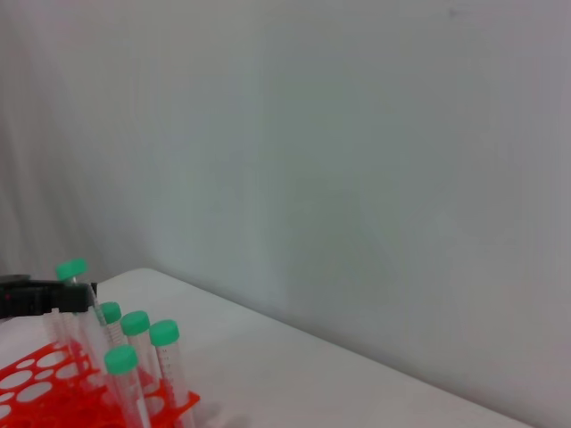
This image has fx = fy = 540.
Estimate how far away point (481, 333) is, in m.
0.438
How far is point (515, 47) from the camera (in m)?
0.349
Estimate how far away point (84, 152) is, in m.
0.819
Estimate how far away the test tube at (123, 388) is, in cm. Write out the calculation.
Actual size ≈ 1.6 cm
Edge pixels: (115, 390), (140, 385)
Apparent size = √((140 - 115)² + (390 - 385)²) = 25 px
Distance from the camera = focal length × actual size / apparent size = 540 × 1.6 / 25 = 34.6 cm
